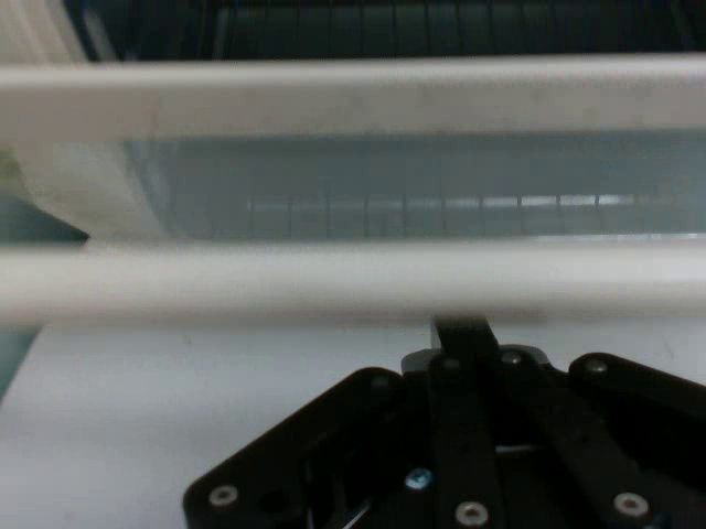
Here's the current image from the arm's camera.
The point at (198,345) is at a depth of 16.2 in.
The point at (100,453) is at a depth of 14.7 in.
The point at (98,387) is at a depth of 15.6 in.
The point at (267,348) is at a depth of 16.1 in.
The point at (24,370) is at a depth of 15.8 in.
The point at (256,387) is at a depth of 15.5 in.
